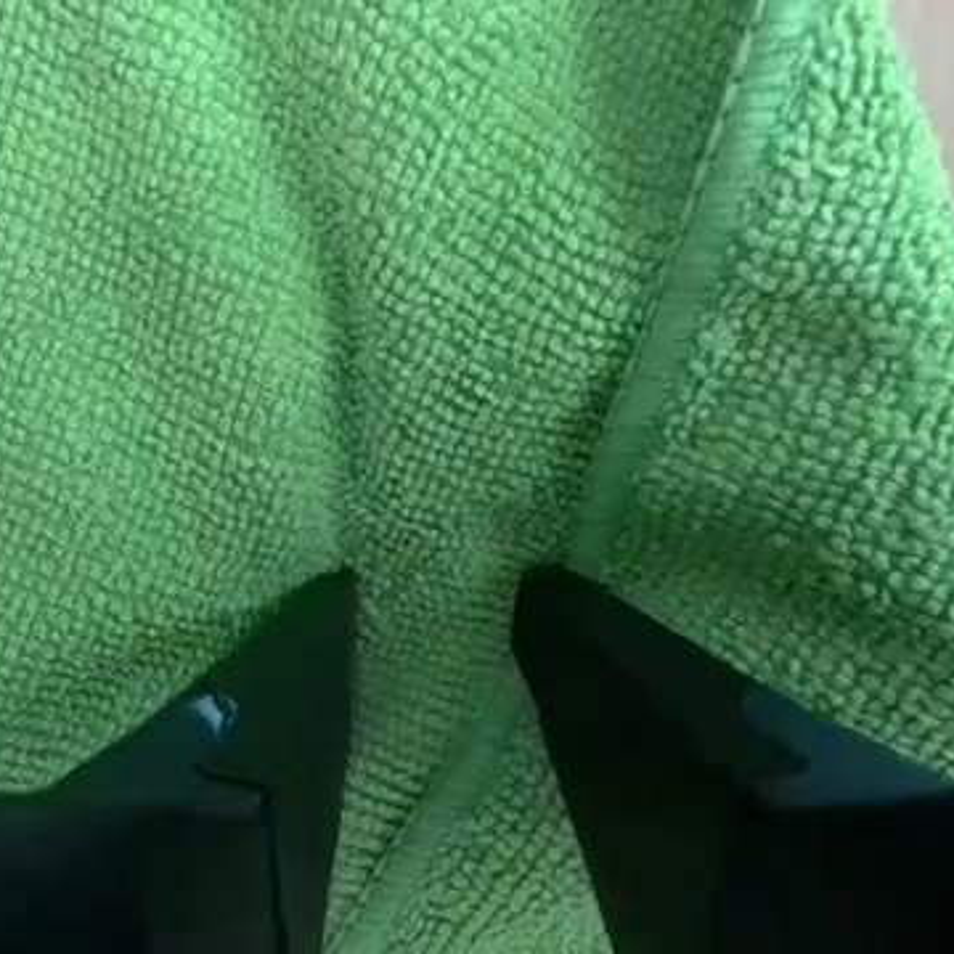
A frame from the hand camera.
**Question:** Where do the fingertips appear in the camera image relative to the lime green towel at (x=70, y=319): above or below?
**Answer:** Below.

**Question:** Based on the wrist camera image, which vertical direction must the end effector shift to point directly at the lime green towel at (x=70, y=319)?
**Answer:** Up.

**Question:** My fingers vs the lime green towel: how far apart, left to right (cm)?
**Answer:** Left 4.8 cm.

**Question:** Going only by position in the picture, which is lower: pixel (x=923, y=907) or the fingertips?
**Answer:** Pixel (x=923, y=907).

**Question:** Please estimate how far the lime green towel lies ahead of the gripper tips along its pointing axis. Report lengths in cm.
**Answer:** 0.6 cm.

